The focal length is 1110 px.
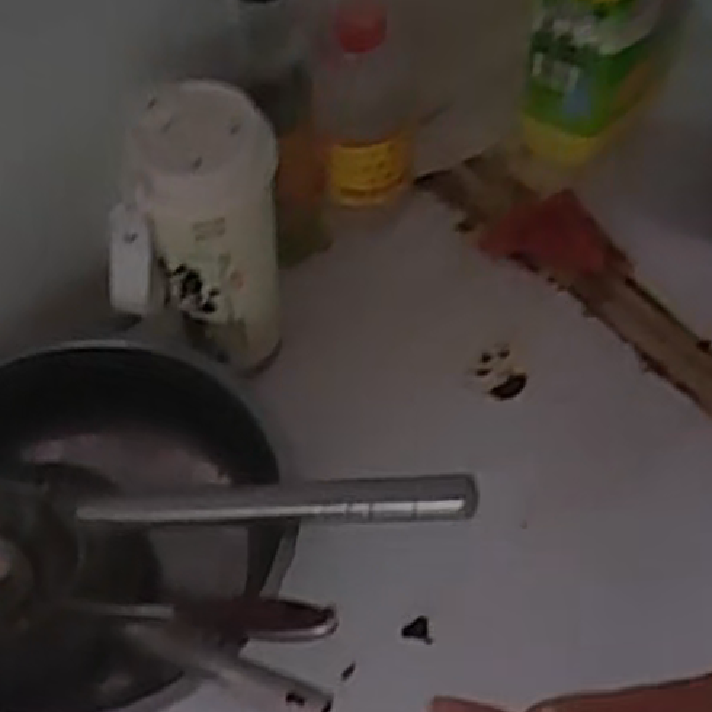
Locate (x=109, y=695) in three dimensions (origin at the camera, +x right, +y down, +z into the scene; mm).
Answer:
(-153, 211, 660)

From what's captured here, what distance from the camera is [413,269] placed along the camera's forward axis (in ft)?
2.748

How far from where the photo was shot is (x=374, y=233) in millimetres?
844

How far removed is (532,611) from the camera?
69.1 centimetres

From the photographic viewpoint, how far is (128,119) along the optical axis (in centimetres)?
65.8

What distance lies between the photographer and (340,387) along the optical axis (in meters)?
0.754

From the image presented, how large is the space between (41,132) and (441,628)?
38.6 centimetres

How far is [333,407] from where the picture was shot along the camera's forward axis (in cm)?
73.9

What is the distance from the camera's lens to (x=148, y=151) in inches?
25.28

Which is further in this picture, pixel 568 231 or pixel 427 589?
pixel 568 231

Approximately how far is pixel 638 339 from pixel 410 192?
0.671 feet

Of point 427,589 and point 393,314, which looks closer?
point 427,589

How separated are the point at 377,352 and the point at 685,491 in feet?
0.727

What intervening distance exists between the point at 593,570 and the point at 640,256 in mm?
257

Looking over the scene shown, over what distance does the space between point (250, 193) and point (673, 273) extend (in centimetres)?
34.4

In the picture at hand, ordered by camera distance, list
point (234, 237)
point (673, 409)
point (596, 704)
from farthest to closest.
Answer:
point (673, 409) → point (234, 237) → point (596, 704)

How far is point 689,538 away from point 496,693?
0.517 ft

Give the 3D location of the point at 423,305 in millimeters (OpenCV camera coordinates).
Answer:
(47, -33, 817)

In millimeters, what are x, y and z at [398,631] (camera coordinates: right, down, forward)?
(27, 170, 673)

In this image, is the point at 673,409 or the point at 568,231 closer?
the point at 673,409

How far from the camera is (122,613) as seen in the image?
0.620 meters

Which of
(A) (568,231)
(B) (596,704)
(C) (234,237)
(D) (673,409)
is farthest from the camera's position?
(A) (568,231)

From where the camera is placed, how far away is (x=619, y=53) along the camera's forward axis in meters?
0.819
